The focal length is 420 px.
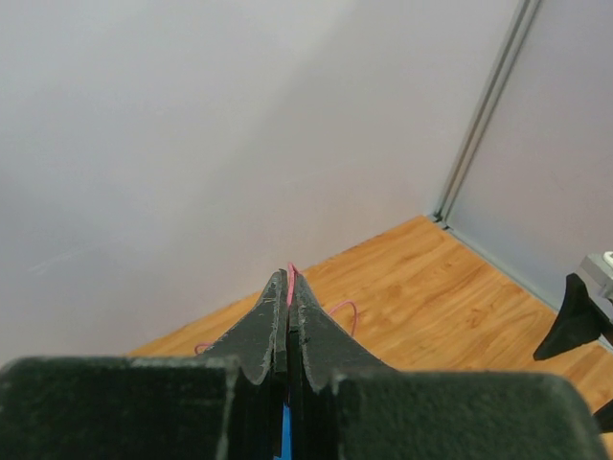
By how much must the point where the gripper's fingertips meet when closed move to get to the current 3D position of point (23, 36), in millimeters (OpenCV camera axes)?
(-235, -184, 193)

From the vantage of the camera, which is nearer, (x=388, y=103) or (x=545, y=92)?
(x=388, y=103)

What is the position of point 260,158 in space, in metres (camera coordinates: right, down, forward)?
(-0.067, -0.102, 0.594)

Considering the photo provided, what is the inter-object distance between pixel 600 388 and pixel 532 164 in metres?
0.44

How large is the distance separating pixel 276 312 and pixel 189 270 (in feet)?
1.85

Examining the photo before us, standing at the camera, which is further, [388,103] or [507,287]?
[507,287]

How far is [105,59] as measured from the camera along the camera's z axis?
1.291 feet

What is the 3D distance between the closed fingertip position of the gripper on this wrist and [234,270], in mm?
571

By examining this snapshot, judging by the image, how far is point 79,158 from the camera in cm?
43.2

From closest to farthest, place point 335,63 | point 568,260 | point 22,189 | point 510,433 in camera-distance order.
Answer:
point 510,433 → point 22,189 → point 335,63 → point 568,260

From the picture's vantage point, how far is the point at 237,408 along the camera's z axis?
0.04 metres

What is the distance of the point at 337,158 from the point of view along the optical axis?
2.308 ft

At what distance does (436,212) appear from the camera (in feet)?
3.54

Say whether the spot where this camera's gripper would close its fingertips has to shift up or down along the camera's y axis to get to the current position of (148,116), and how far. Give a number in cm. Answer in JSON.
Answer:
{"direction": "up", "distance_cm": 14.5}

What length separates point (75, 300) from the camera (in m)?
0.53

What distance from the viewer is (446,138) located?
896mm

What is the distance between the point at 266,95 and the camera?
0.54 metres

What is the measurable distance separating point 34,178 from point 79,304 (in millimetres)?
200

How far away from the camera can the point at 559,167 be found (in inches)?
32.66

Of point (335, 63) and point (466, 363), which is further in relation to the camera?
point (466, 363)

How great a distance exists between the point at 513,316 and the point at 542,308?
0.08 metres

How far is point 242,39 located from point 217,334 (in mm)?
468

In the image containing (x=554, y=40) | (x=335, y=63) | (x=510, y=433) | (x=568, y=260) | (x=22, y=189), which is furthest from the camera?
(x=568, y=260)

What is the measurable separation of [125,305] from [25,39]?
373 mm

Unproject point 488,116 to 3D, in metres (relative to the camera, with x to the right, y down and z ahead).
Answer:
(0.387, -0.243, 0.896)

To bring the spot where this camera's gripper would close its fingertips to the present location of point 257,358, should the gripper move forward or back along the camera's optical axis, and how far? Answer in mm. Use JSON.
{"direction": "back", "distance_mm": 73}

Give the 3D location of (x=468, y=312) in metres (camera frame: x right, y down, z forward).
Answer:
(0.315, 0.162, 0.814)
